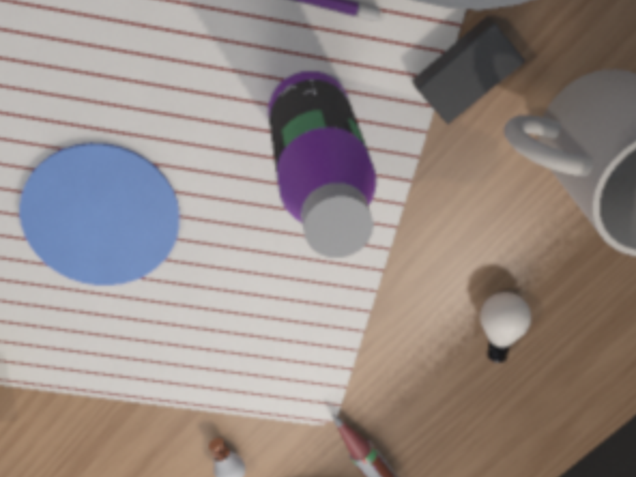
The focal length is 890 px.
<question>What depth would a depth sensor at the camera report for the bulb at (503, 323)? Measure in centimetres.</question>
<answer>Roughly 55.3 centimetres</answer>
<question>Give me the direct distance from the bulb at (503, 323) to the block at (467, 69). Measure in centimetres.</question>
<answer>Roughly 16.3 centimetres</answer>
<question>The bottle at (323, 162) is how far from the camera? Measure in centimetres.</question>
<answer>Roughly 39.6 centimetres</answer>
<question>Which sits further from the lens, the spot at (606, 398) or the coaster at (99, 213)?</question>
<answer>The spot at (606, 398)</answer>
<question>Compared to the spot at (26, 89), how much farther from the lens is the spot at (112, 355)? Measure in centimetres.</question>
<answer>Roughly 9.2 centimetres</answer>
<question>please estimate depth for the block at (467, 69)
Measure in centimetres.</question>
<answer>Roughly 48.1 centimetres</answer>
<question>Can you tell how far the spot at (548, 422) is from the camera? Measure in centimetres.</question>
<answer>Roughly 63.6 centimetres</answer>
